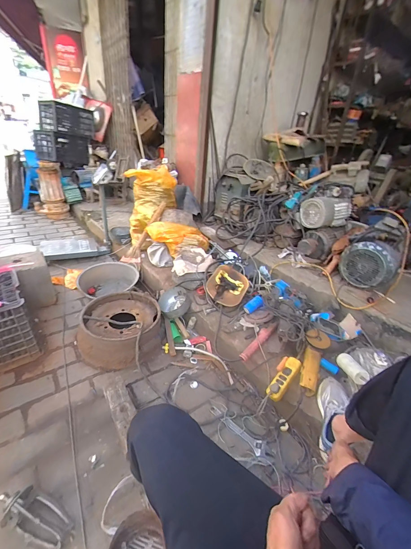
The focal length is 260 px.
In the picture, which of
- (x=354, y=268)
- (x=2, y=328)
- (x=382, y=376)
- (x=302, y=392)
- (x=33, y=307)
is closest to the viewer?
(x=382, y=376)

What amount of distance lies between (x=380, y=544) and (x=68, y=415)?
3.440 feet

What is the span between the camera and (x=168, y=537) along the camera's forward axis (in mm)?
440

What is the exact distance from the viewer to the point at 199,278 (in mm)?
1527

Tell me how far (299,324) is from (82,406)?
976 millimetres

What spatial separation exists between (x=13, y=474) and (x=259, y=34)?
312.1cm

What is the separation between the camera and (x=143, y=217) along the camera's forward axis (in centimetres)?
201.2

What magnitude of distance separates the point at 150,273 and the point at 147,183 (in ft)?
2.219

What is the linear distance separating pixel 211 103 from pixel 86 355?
194.5cm

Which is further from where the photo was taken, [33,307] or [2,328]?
[33,307]

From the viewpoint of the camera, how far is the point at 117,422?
3.122ft

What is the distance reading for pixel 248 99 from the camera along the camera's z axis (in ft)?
7.452

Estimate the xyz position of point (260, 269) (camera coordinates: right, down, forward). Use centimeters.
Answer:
(34.1, -3.2, 160.7)

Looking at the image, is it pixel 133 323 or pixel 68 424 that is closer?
pixel 68 424

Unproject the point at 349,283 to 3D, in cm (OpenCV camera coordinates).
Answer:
(78.0, 5.0, 139.3)

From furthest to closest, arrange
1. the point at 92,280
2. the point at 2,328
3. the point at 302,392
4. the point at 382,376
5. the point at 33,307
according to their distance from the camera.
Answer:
the point at 92,280, the point at 33,307, the point at 2,328, the point at 302,392, the point at 382,376

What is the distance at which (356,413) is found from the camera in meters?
0.688

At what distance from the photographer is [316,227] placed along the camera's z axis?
1568mm

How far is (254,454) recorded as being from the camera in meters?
0.945

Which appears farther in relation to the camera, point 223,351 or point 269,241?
point 269,241

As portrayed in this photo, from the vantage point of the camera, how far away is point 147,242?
6.730 ft

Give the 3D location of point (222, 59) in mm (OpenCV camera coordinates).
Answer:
(133, -1693, 2030)

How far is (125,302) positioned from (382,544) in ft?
4.512
